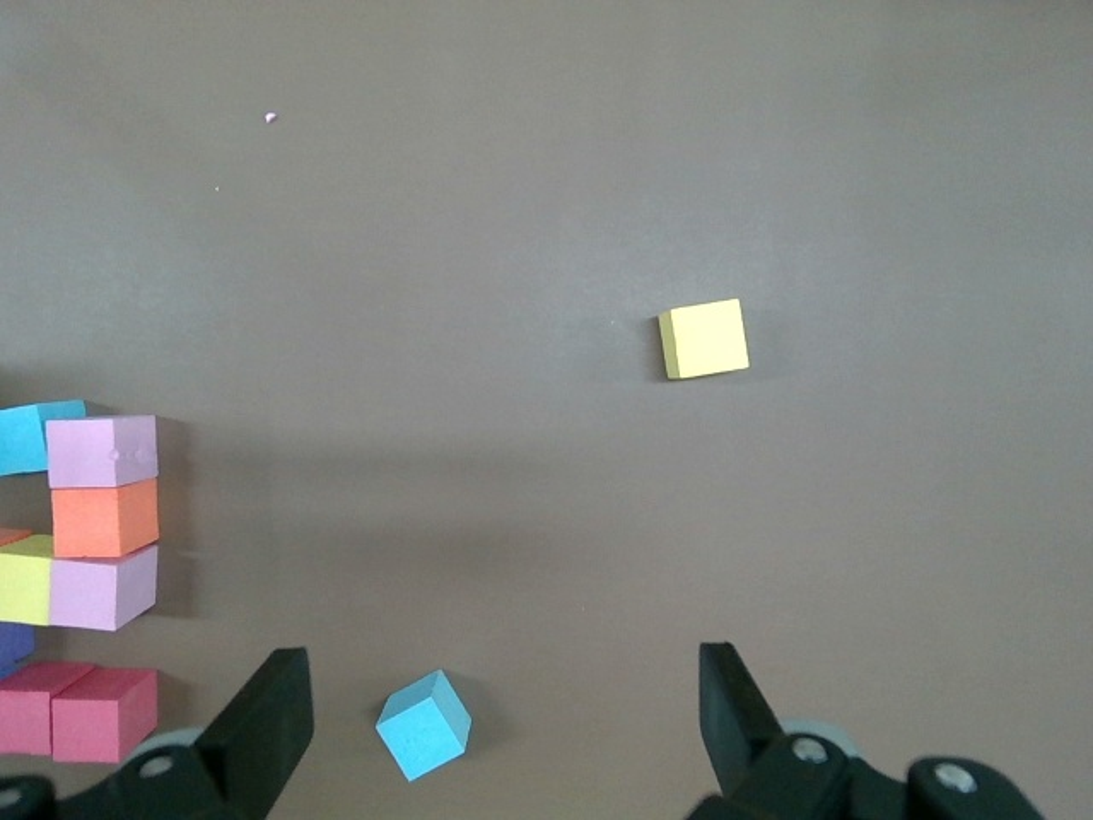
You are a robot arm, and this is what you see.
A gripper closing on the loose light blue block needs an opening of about 78 millimetres.
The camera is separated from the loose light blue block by 588 millimetres.
